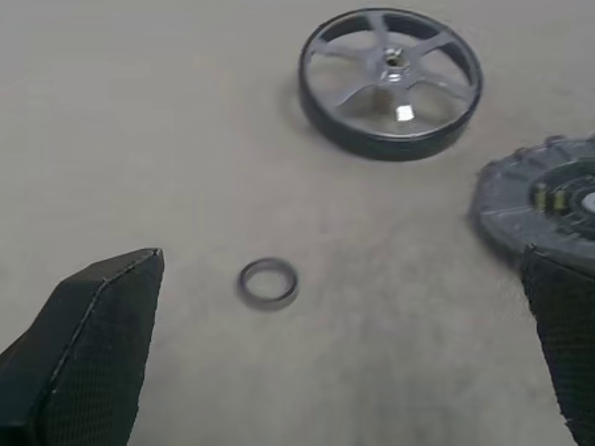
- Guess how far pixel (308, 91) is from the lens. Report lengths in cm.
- Its depth is about 23.0 centimeters.
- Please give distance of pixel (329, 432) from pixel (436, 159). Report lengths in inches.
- Around 5.0 inches.
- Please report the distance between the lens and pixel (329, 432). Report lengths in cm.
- Roughly 13.2 centimeters from the viewpoint.
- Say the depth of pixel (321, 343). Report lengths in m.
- About 0.153 meters from the camera.
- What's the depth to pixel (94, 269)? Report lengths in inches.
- Its depth is about 3.2 inches.
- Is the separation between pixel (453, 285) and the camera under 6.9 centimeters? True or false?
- False.
